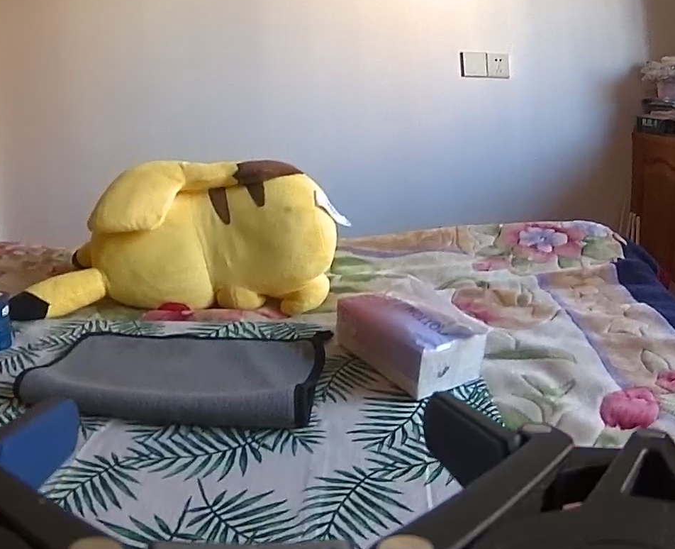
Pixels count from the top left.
Pixel <54, 257> sits 38 inches from the camera.
In the real scene, pixel <186, 470> and pixel <633, 515> are separated by 14 inches, point to point.
Ranking pixel <137, 445> and pixel <87, 301> by depth, the farther comes out as pixel <87, 301>.
Pixel <165, 59> has a depth from the camera of 63 inches.
In the comparison between pixel <186, 470> and pixel <396, 154>, the closer to the camera is pixel <186, 470>.
